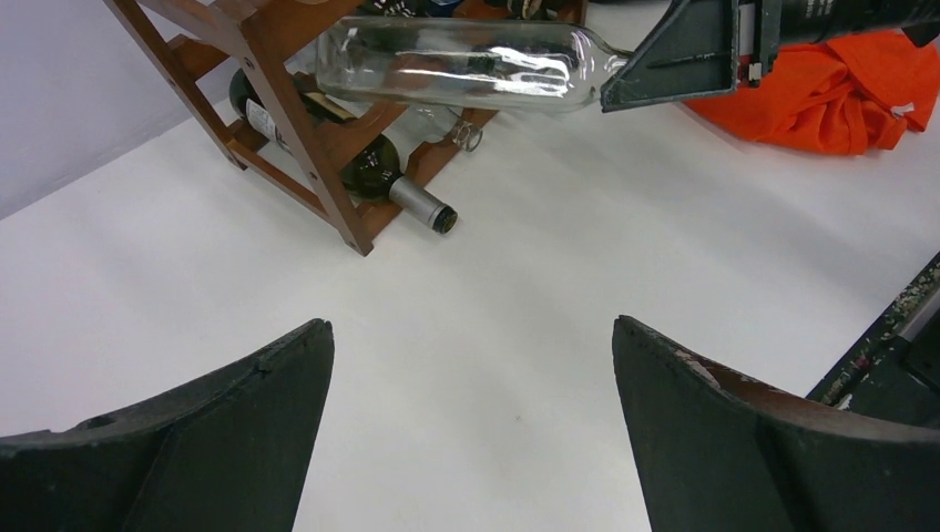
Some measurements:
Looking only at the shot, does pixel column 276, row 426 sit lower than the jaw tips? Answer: yes
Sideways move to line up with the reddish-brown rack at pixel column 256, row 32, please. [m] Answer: left: 0.127 m
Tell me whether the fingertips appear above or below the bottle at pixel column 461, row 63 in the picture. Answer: below
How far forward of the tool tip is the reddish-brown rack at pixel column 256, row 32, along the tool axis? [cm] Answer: 20.5 cm
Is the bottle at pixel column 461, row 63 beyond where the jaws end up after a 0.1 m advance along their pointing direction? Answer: yes
